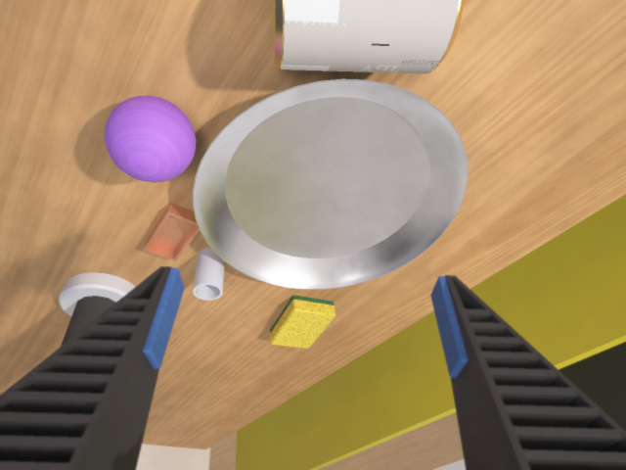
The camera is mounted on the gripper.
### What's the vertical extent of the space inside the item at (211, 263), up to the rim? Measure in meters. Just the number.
0.049

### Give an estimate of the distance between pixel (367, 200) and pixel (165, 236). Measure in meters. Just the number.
0.225

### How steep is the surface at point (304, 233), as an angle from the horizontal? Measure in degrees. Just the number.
0

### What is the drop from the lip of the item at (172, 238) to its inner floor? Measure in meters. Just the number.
0.011

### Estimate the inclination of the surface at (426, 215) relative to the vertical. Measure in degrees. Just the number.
49

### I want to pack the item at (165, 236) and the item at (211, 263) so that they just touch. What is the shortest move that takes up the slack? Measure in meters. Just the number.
0.021

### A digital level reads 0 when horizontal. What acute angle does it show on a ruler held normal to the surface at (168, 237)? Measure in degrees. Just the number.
90

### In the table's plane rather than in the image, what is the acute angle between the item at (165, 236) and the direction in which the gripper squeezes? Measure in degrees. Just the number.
54

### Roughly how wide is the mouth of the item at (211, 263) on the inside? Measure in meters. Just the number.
0.027

